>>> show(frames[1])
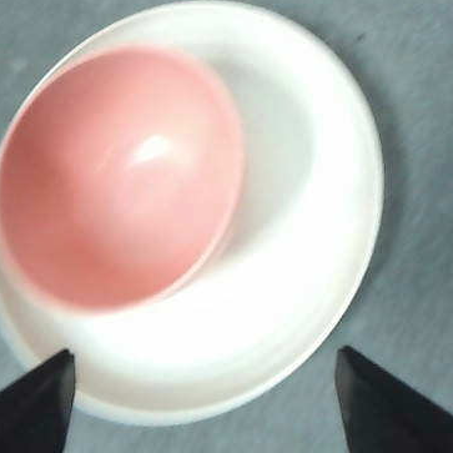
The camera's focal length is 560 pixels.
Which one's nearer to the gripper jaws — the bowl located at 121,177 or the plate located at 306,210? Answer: The plate.
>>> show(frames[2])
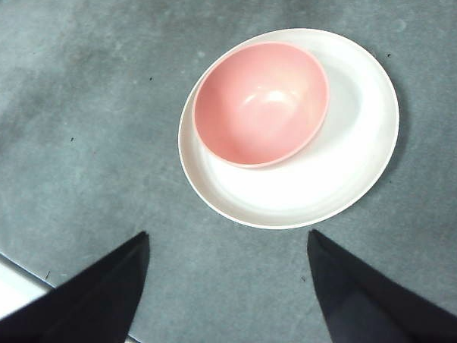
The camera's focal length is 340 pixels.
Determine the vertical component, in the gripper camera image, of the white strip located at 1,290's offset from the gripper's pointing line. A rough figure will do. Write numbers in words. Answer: Down: nineteen centimetres.
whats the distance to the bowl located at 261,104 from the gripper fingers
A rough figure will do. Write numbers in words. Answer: Twenty-five centimetres.
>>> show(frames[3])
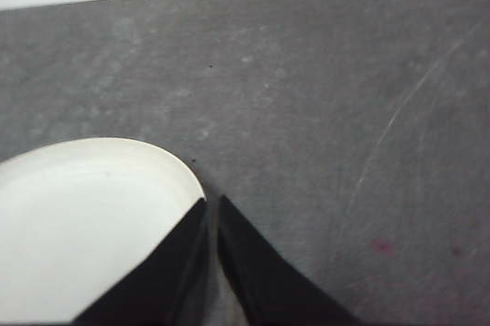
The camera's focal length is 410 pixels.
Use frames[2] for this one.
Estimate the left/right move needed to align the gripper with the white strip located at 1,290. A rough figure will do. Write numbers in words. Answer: Left: twenty-four centimetres.
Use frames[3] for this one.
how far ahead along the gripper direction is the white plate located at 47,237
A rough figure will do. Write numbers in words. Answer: Twelve centimetres.
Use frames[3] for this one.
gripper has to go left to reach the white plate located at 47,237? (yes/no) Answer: Yes.
